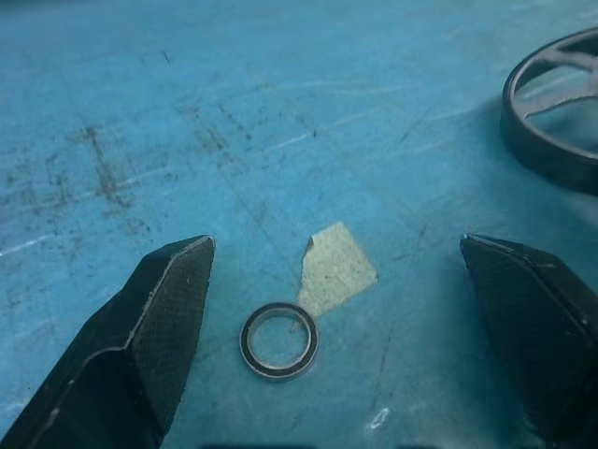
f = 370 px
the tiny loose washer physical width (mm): 20
